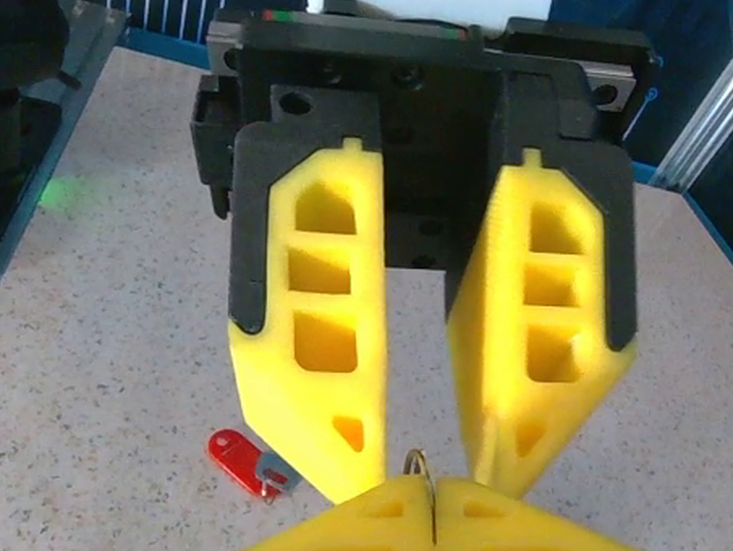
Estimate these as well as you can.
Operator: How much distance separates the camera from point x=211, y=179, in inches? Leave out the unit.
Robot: 6.0
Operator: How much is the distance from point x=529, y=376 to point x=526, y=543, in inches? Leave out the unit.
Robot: 2.0
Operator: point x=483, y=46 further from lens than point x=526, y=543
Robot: yes
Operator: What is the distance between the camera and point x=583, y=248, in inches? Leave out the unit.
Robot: 4.6
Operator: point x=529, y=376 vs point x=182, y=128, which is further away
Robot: point x=182, y=128
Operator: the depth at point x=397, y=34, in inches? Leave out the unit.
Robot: 5.2
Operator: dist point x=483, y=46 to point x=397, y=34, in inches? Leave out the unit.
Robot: 0.7
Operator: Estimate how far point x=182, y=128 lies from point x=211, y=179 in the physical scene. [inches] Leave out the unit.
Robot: 17.7
